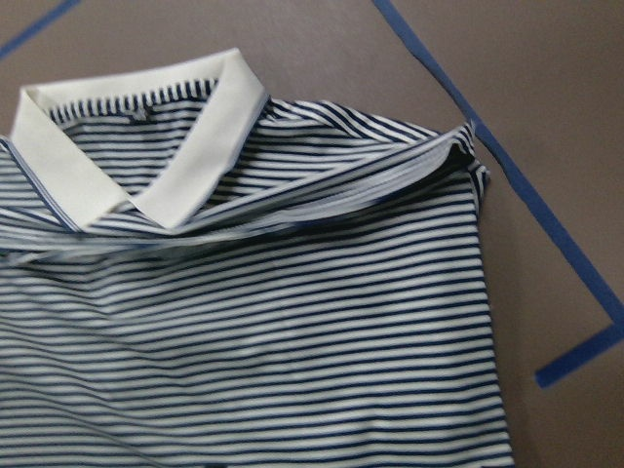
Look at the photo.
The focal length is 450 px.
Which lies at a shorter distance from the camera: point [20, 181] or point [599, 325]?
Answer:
point [599, 325]
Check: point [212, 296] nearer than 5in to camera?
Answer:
no
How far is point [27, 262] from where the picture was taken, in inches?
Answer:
about 12.3in
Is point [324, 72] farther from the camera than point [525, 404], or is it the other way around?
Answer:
point [324, 72]
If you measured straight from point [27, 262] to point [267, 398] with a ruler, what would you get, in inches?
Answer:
about 7.6in
